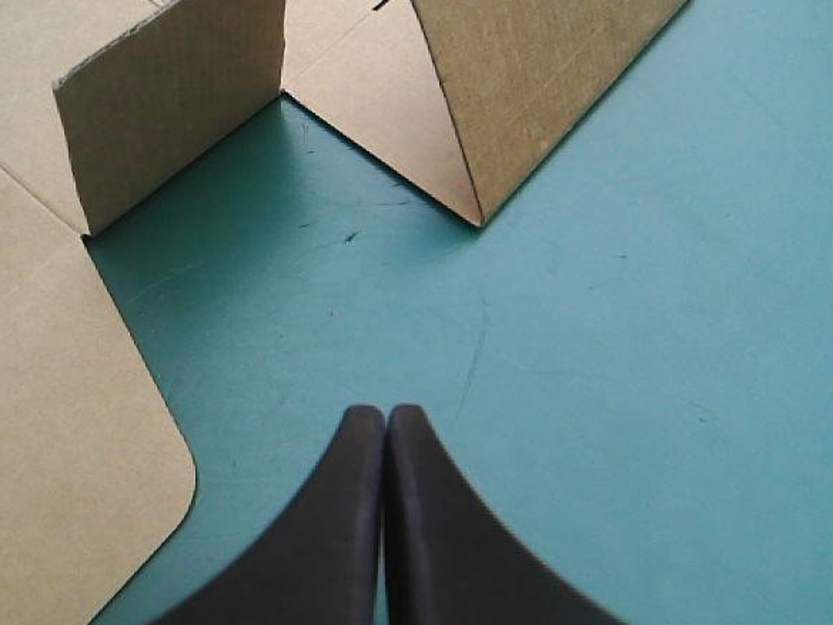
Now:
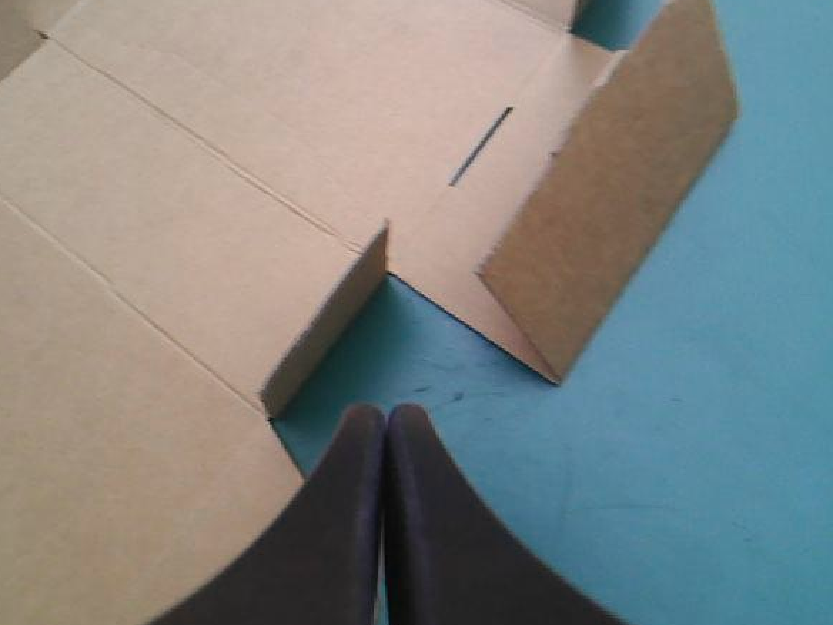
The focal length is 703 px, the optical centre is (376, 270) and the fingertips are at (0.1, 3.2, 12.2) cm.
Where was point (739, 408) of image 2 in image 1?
[695, 272]
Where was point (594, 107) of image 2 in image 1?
out of view
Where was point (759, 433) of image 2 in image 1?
[717, 299]
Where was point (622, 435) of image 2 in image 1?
[553, 293]
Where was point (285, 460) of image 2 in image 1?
[99, 290]
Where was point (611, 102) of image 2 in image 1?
out of view
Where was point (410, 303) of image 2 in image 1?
[304, 128]
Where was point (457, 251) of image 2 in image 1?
[372, 77]
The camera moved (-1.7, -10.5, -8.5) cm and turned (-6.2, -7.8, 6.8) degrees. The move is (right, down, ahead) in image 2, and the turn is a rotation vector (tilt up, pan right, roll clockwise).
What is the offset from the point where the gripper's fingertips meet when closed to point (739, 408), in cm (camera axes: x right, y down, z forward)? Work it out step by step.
In image 1: (695, 272)
Lens distortion: small
Without the rotation = (695, 272) rotated by (6.2, 7.8, -6.8) degrees = (815, 146)
Shift in y = 146 - 408 = -262 px
Pixels from centre = 146 - 270 = -124 px
Depth = (focal length × move down - pixels from centre × move ahead) / shift = (703 × (-10.5) - (-124) × (-8.5)) / (-262) = (-7381.5 - 1054) / (-262) = -8435.5 / (-262) = 32.2 cm
Right of the camera ≈ 16.4 cm
Down from the camera ≈ 6.2 cm
From the fingertips = (right, down, depth) - fingertips = (16.4, 6.2, 32.2) - (0.1, 3.2, 12.2) = (16.3, 3.0, 20.0) cm
Between the fingers? no
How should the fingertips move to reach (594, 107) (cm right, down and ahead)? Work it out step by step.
In image 1: out of view, so can't triangulate
Depth by eye ≈ 29.7 cm
Right of the camera = (x - centre x) × depth / focal length = (594 - 376) × 29.7 / 703 = 9.2 cm
Down from the camera = (y - centre y) × depth / focal length = (107 - 270) × 29.7 / 703 = -6.9 cm
From the fingertips = (right, down, depth) - fingertips = (9.2, -6.9, 29.7) - (0.1, 3.2, 12.2) = (9.1, -10.1, 17.5) cm
Between the fingers? no
